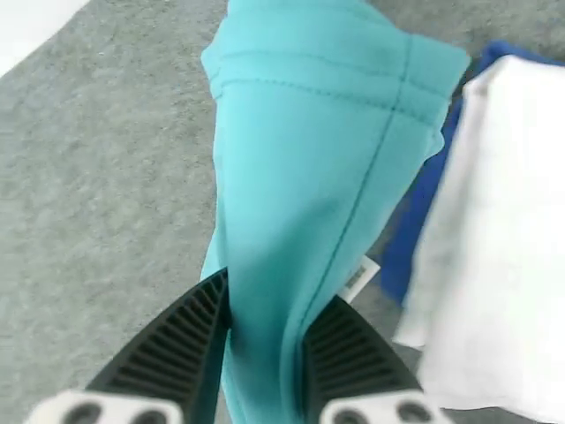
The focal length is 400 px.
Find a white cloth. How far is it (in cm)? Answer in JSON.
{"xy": [495, 221], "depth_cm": 19.1}
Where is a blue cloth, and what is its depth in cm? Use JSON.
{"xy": [404, 251], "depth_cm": 23.7}
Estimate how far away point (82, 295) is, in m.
0.300
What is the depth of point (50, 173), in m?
0.320
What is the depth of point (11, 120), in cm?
33.6
